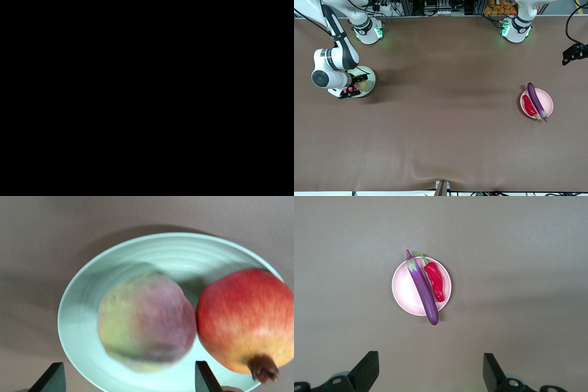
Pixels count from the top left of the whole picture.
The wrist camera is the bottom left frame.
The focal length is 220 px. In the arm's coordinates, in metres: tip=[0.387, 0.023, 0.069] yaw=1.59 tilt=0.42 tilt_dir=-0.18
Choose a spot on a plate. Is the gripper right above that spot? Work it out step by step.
Plate: at (77, 321)
Going straight down, the gripper lands at: (131, 360)
Error right in the picture ≈ -0.061 m
Error up in the picture ≈ -0.006 m, after correcting for the viewing angle (in raw pixels, the point is above the landing spot)
Picture right, in the arm's axes = (cos(yaw), sin(yaw)) = (cos(1.59), sin(1.59)) = (-0.019, 1.000)
Picture up, in the arm's axes = (-sin(yaw), cos(yaw)) = (-1.000, -0.019)
Move = error right · picture right + error up · picture up = -0.061 · (-0.019, 1.000) + (-0.006) · (-1.000, -0.019) = (0.007, -0.061) m
Target = tip + move = (0.387, 0.023) + (0.007, -0.061) = (0.394, -0.038) m
Length of the move = √(0.007² + (-0.061)²) = 0.061 m
Lined up (within 0.02 m)? 0.061 ≥ 0.02, so no
